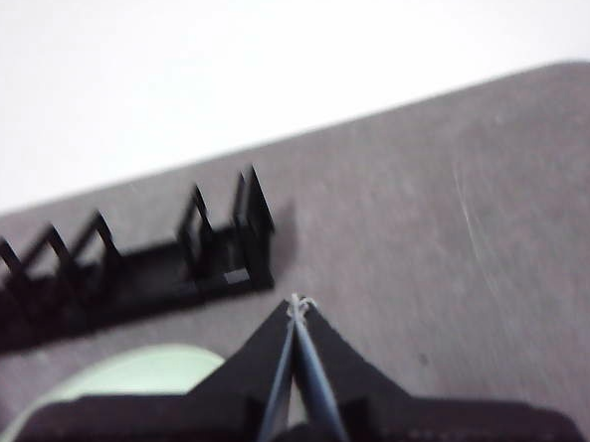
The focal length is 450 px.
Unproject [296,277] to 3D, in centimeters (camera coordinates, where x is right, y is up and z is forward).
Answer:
(0.2, -5.4, 42.5)

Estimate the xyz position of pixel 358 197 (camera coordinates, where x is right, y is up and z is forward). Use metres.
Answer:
(0.075, 0.028, 0.528)

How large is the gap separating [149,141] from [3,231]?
0.938 ft

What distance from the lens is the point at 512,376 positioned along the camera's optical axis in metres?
0.274

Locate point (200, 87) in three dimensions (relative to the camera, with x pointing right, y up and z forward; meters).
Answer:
(-0.156, 0.221, 0.746)

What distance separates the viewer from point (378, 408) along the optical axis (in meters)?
0.056

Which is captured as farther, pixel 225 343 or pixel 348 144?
pixel 348 144

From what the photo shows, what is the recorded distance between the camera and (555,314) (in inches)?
11.99

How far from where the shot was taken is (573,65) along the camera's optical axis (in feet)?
2.290

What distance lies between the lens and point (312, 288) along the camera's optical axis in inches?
15.94

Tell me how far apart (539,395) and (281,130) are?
23.96 inches

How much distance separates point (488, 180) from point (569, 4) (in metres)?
0.396

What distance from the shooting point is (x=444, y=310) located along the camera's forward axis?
33.6 cm

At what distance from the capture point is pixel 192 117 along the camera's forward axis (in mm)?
772

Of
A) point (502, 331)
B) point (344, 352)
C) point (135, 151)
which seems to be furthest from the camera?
point (135, 151)

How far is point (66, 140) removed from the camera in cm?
79.0

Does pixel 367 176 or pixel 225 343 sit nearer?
pixel 225 343

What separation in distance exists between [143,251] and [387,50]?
48.4 centimetres

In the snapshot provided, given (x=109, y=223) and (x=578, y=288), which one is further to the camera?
(x=109, y=223)

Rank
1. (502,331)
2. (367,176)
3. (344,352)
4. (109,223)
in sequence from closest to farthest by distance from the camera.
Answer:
(344,352) < (502,331) < (367,176) < (109,223)

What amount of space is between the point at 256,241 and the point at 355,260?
0.097m

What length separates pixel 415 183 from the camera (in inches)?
20.41

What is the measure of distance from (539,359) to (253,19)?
61.1 cm
